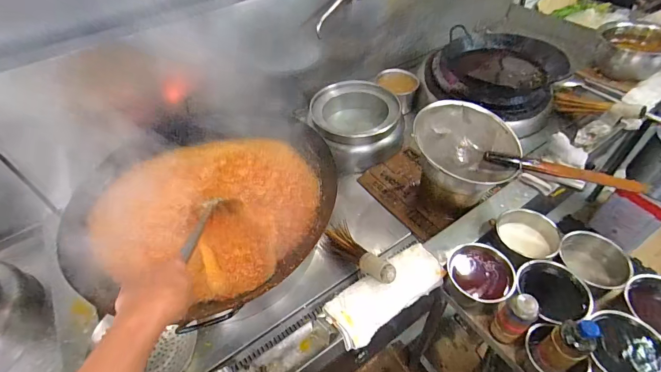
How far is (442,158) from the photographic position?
37.87 inches

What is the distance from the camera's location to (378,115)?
50.66 inches

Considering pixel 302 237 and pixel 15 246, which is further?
pixel 15 246

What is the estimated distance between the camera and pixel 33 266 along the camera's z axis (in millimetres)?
1098

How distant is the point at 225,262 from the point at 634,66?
173.9cm

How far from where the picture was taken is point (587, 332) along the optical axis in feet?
2.132

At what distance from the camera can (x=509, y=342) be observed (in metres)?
0.791

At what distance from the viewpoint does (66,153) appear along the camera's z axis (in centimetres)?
105.6

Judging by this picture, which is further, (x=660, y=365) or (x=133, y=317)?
(x=660, y=365)

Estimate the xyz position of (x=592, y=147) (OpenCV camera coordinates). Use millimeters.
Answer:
(878, -129, 1134)

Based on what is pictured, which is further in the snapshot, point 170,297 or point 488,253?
point 488,253

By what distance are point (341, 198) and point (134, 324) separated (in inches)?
32.63

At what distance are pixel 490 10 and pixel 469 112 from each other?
1.298 metres

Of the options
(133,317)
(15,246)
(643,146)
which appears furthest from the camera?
(643,146)

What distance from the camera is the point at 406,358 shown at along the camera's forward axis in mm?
1424

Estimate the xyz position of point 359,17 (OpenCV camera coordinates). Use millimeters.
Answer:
(121, -691, 1394)

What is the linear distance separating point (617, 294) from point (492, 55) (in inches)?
41.86

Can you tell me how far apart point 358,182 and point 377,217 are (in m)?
0.156

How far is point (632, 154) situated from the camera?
172.8cm

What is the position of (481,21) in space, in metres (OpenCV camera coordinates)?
(0.867, -0.943, 1.944)

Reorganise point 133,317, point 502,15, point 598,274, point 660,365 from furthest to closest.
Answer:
point 502,15
point 598,274
point 660,365
point 133,317

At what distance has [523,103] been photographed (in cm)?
133.1

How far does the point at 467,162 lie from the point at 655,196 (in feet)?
4.432
